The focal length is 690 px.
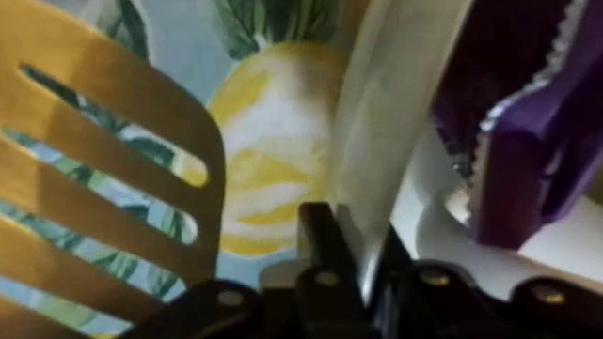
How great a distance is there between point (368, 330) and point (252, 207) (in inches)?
3.98

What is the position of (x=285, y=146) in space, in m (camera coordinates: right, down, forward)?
(-0.005, -0.007, 0.207)

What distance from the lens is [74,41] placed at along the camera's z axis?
13.3cm

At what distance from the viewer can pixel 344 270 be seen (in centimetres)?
13.5

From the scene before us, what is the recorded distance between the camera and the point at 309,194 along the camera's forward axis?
0.223 m

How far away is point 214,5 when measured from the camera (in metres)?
0.167

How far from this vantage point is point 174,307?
11.5 centimetres

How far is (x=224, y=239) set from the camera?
19.8cm

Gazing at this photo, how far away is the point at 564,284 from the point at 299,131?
100 mm

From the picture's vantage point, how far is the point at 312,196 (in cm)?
22.5

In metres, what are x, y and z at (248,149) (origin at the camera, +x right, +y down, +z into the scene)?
(-0.015, -0.006, 0.194)

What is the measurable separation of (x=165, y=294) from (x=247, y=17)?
7.6 cm

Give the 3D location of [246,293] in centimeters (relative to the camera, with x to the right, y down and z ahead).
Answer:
(-1.0, 2.2, 12.1)

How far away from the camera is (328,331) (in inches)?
4.12

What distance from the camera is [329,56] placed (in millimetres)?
210
